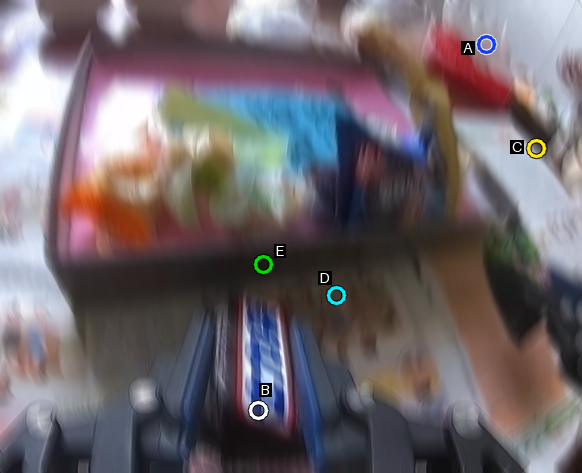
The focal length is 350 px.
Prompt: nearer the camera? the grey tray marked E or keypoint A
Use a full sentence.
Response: Comparing the grey tray marked E and keypoint A, the smaller distance from the camera belongs to the grey tray marked E.

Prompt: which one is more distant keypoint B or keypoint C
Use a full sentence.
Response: Of keypoint B and keypoint C, the one sitting further away is keypoint C.

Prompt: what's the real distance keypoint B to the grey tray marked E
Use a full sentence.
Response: The distance of keypoint B from the grey tray marked E is about 7.5 cm.

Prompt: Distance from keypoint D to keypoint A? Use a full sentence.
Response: Keypoint A and keypoint D sit about 54.2 cm from each other.

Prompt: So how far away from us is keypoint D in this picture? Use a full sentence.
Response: From the viewpoint of this photo, keypoint D is 18.3 cm away.

